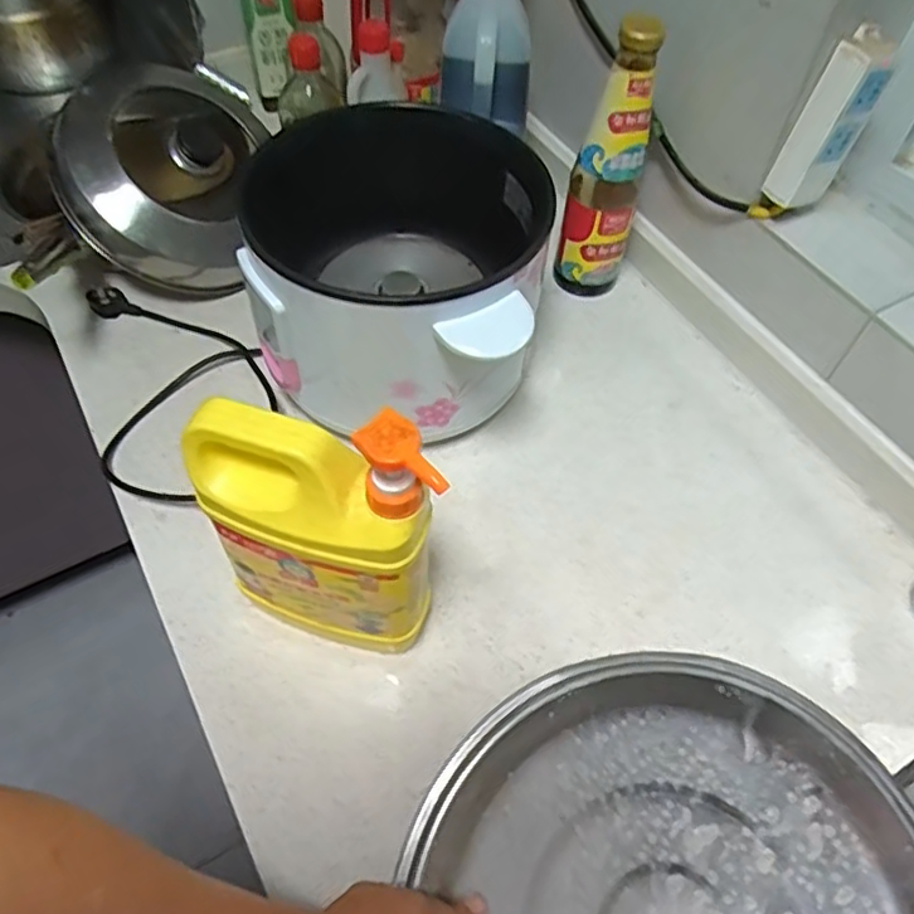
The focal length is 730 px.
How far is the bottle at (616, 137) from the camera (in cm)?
72.2
